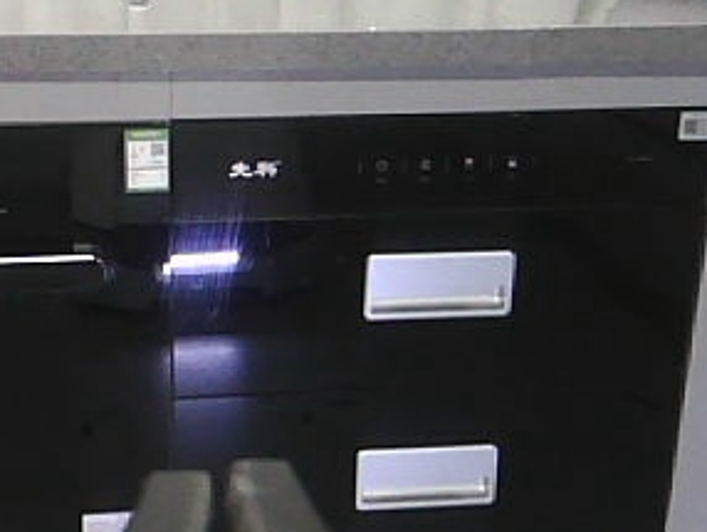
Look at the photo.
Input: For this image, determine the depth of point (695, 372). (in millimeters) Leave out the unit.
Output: 1459
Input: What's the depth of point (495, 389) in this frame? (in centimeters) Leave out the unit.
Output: 140.8
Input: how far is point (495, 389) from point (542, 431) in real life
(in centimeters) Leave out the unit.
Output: 8.2
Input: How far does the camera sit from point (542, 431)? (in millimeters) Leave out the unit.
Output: 1441
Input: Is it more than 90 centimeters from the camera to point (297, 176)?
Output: Yes.
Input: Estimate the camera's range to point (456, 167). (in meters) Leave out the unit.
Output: 1.300
